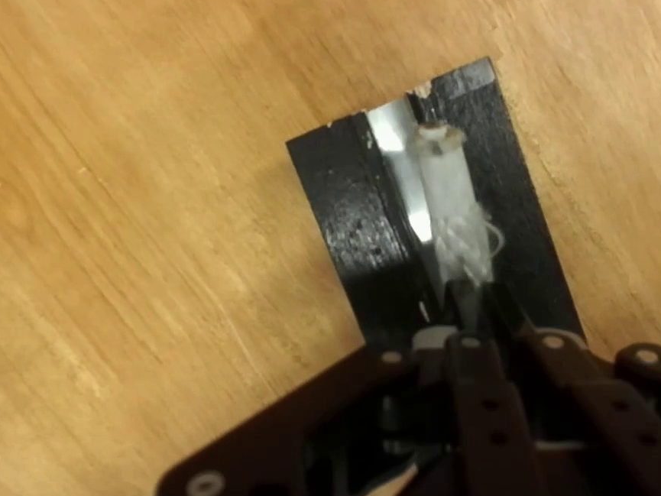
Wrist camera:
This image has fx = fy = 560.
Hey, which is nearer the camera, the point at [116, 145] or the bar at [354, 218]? bar at [354, 218]
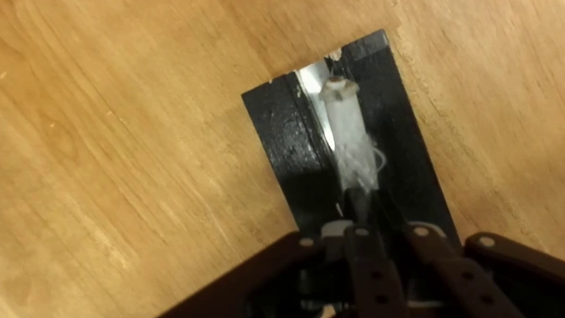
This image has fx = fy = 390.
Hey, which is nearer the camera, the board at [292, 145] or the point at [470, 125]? board at [292, 145]
